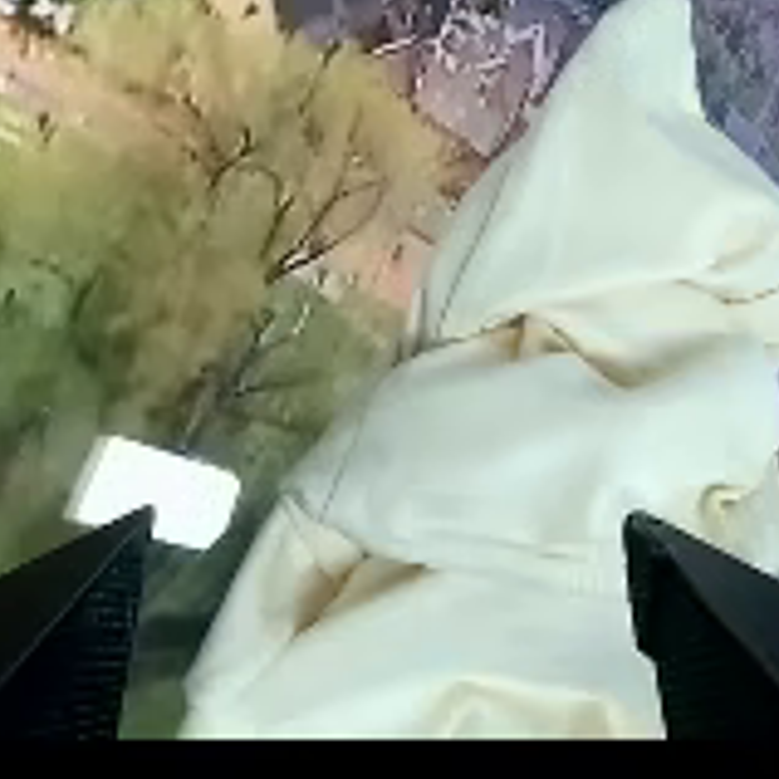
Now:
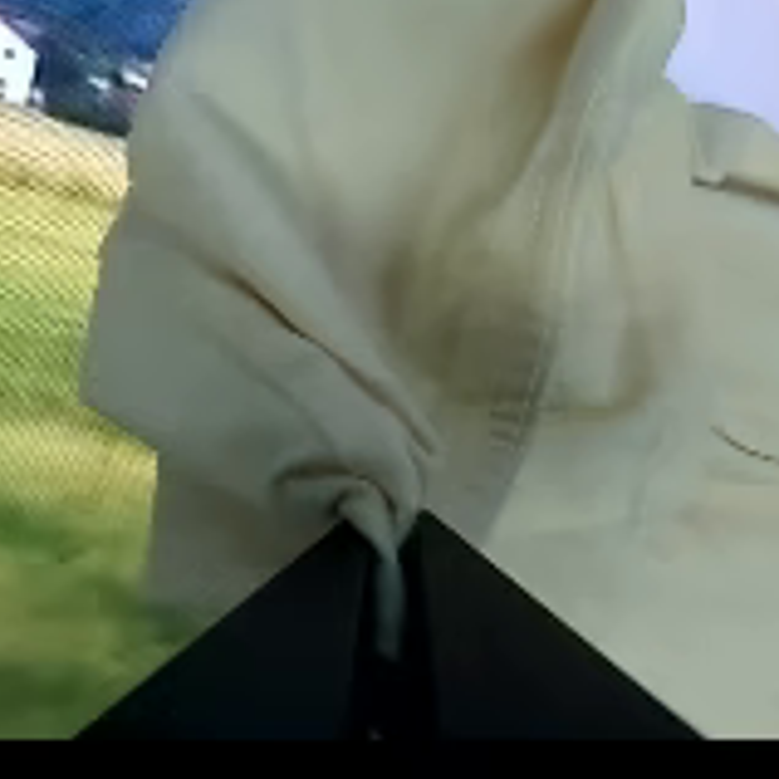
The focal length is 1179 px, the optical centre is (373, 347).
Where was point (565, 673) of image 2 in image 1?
on the gripper
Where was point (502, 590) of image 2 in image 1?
on the gripper
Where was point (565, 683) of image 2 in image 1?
on the gripper
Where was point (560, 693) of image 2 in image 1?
on the gripper
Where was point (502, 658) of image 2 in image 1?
on the gripper
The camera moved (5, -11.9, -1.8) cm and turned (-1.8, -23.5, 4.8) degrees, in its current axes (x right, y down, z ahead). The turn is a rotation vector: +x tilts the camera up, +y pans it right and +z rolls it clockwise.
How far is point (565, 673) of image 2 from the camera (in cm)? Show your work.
In image 1: it moves with the camera, so can't triangulate
Depth ~ 11.2 cm
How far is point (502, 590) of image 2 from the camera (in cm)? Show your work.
In image 1: it moves with the camera, so can't triangulate
Depth ~ 13.4 cm
